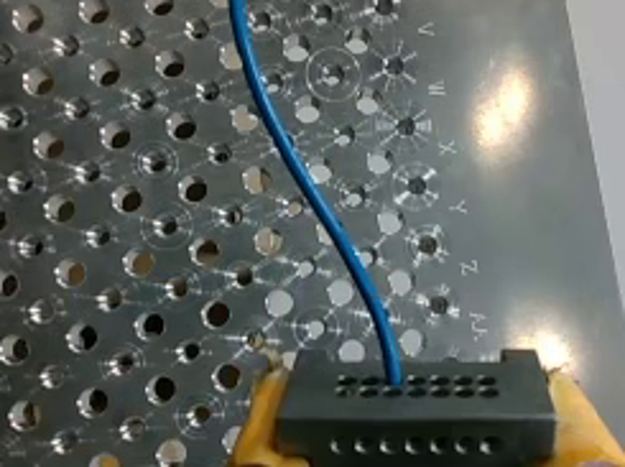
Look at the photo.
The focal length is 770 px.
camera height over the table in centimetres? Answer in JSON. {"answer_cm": 25.4}
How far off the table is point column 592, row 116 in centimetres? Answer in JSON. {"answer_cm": 0.0}
